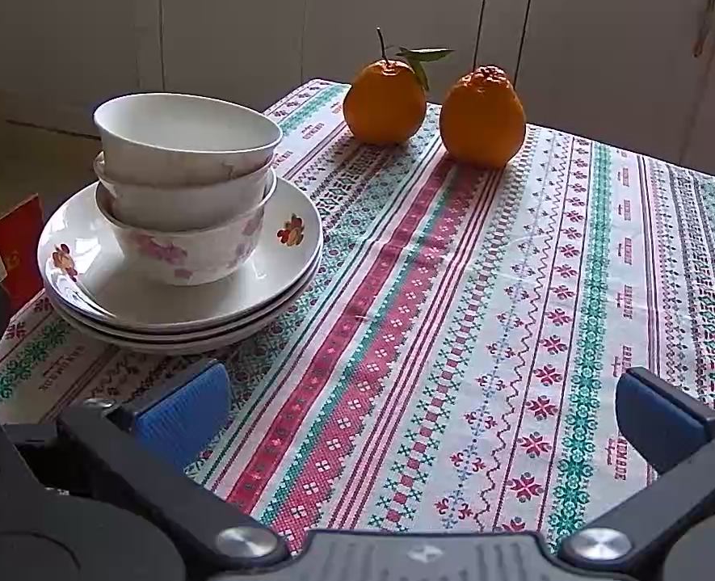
depth to point (523, 266):
432 mm
point (298, 255) / point (338, 389) distance:
89 mm
point (292, 319) depth value:
375 mm
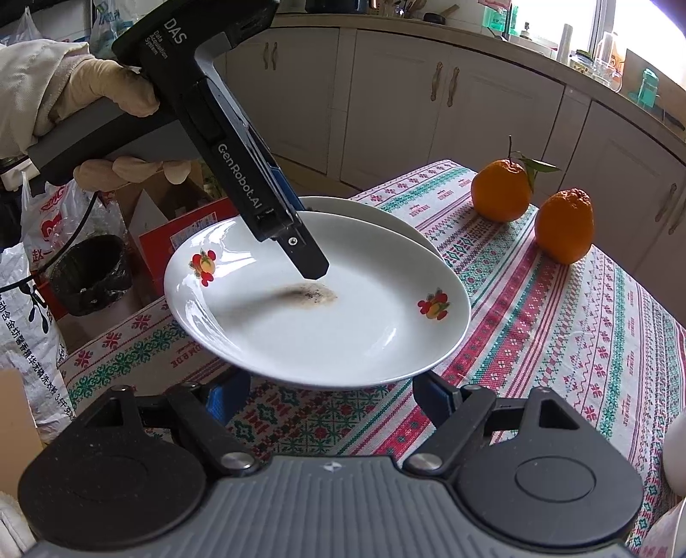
depth to point (227, 319):
153 mm
point (227, 319) / point (136, 375) distance:
97 mm
point (232, 326) depth value:
152 mm
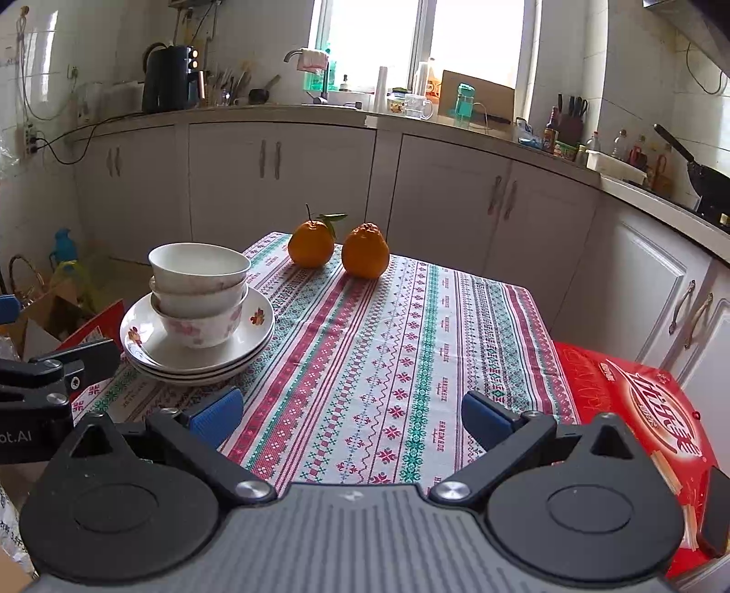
depth to point (550, 367):
429 mm
point (550, 367) / point (329, 184) distance:
969 mm
point (498, 485) depth value:
60 mm
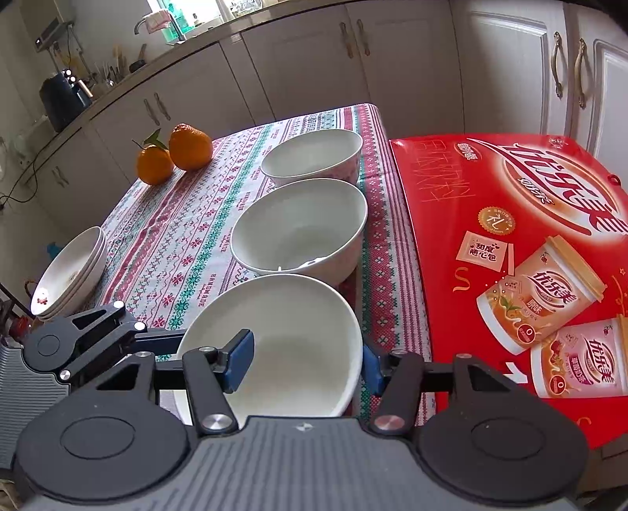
depth to point (75, 212):
1413 mm
point (153, 82) / point (145, 262) distance:
1010 mm
point (145, 262) depth value:
347 mm
